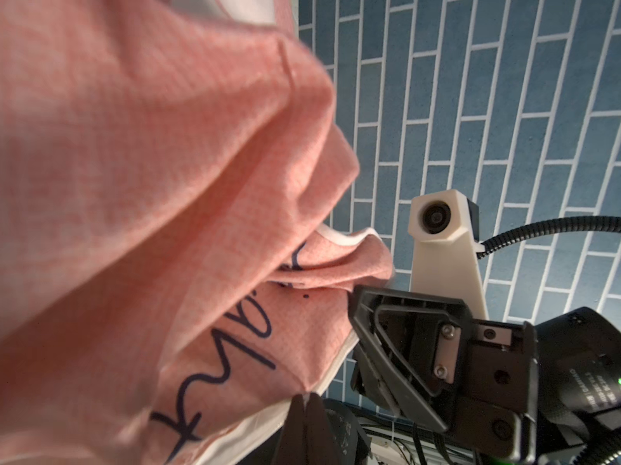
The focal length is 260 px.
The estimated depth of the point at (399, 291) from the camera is 13.1 centimetres.
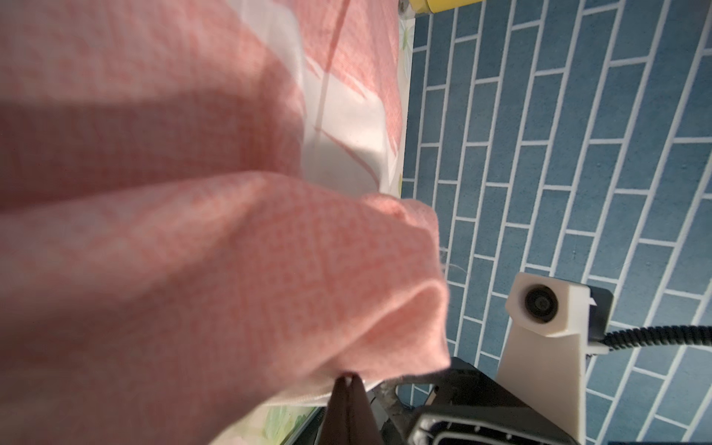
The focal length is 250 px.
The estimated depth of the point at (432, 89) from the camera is 45.9 centimetres.
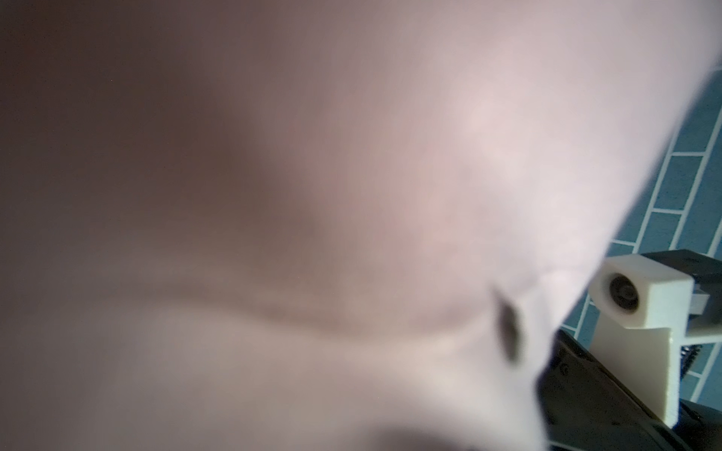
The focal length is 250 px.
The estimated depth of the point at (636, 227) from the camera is 48.5 centimetres.
